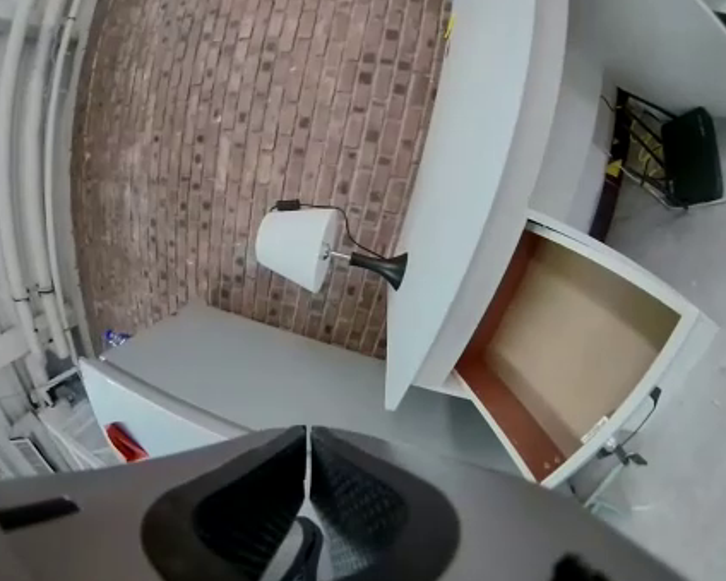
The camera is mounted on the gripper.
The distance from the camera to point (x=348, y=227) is 0.919 m.
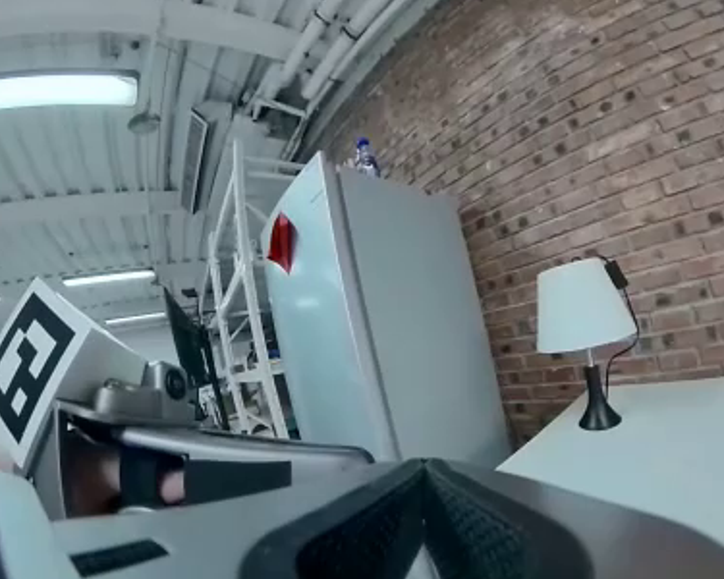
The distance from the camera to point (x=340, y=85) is 1.802 m.
